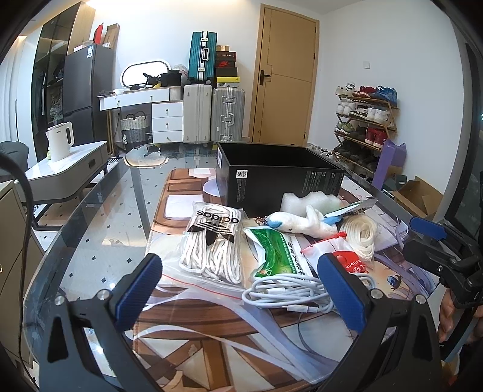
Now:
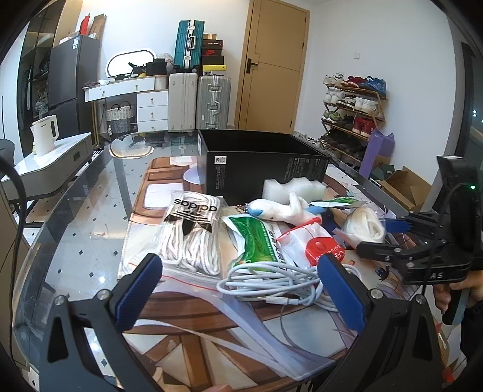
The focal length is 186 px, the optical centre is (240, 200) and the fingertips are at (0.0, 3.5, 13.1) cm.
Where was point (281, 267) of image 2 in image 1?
[301, 278]
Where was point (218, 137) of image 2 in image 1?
[238, 151]
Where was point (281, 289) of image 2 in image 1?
[304, 300]
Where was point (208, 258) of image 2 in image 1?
[231, 268]
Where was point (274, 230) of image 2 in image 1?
[293, 242]
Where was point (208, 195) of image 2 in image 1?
[229, 207]
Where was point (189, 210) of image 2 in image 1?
[211, 221]
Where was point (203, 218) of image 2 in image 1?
[225, 229]
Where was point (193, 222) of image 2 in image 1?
[216, 232]
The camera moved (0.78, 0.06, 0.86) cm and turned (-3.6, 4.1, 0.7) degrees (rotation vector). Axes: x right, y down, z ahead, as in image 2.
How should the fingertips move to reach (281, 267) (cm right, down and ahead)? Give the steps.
Match in image 1: (301, 278)
Lens distortion: too large to triangulate
Estimated depth ≈ 13.5 cm
Right of the camera ≈ 3.2 cm
Down from the camera ≈ 5.2 cm
Offset = (right, down, depth) − fingertips = (3.2, 5.2, 13.5) − (0.0, 3.5, 13.1) = (3.2, 1.7, 0.4) cm
Between the fingers? maybe
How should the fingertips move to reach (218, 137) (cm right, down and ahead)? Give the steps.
Match in image 1: (238, 151)
Lens distortion: small
With the camera's turn undone = (238, 151) rotated by (3.6, -4.1, -0.7) degrees = (224, 138)
Parallax in x = 224 − 218 = 6 px, too small to triangulate
Estimated depth ≈ 29.8 cm
Right of the camera ≈ -3.8 cm
Down from the camera ≈ -10.5 cm
Offset = (right, down, depth) − fingertips = (-3.8, -10.5, 29.8) − (0.0, 3.5, 13.1) = (-3.8, -14.0, 16.7) cm
Between the fingers? no
